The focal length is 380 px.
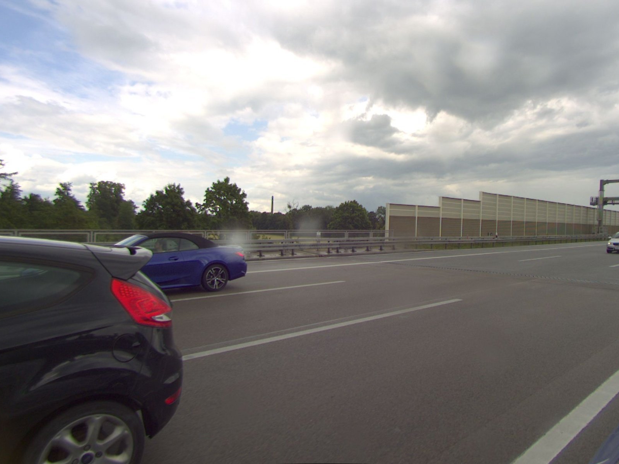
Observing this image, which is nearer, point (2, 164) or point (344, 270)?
point (344, 270)

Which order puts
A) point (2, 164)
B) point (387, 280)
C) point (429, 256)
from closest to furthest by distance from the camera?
1. point (387, 280)
2. point (429, 256)
3. point (2, 164)

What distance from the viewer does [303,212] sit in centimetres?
6407

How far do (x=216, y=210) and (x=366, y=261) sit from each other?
124 ft

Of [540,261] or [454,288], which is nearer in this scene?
[454,288]

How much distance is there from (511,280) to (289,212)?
180 ft

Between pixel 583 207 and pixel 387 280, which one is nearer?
pixel 387 280

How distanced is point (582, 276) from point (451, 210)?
27926 mm

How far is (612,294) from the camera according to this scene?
27.7ft

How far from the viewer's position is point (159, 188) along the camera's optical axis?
46.6m

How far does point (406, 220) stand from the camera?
3380 cm

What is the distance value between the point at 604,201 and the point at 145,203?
241 ft

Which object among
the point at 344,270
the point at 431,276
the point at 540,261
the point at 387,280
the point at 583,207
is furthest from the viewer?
the point at 583,207

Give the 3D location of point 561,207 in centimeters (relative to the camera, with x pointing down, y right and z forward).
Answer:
(-362, 3906, 5784)

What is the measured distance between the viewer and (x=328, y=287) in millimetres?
9654

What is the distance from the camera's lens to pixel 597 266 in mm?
14621

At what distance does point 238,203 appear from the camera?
51.9m

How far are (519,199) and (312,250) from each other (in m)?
38.1

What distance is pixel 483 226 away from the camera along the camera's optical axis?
42.3 metres

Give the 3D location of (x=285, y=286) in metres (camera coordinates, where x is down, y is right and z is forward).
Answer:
(1.33, -0.61, 9.73)

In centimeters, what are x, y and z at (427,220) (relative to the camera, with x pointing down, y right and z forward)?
(-101, 1114, 3579)

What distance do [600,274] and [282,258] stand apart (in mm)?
12374

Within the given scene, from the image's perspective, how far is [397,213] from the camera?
33.3 metres
